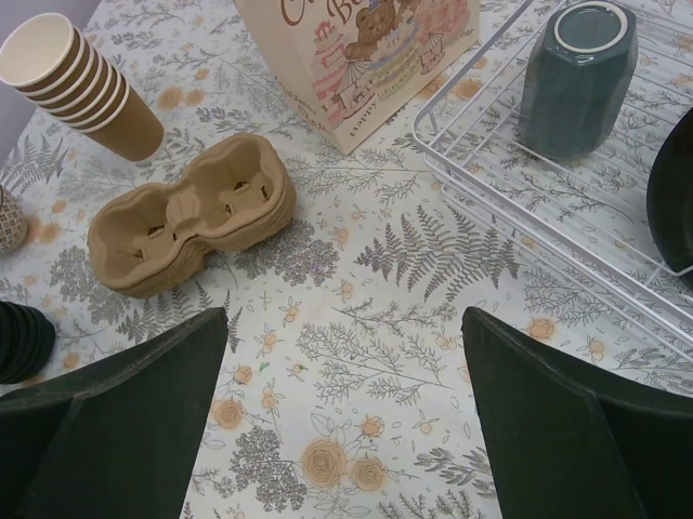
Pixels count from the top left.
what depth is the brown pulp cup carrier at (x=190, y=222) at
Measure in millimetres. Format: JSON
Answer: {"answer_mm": 416}
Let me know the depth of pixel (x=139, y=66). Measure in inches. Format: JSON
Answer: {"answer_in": 24.6}
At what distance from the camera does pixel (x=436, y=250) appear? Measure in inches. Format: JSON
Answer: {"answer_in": 16.5}
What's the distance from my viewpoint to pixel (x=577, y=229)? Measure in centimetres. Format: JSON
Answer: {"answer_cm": 39.2}
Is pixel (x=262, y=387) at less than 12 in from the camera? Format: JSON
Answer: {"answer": false}
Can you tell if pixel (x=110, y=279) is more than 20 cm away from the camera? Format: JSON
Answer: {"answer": true}
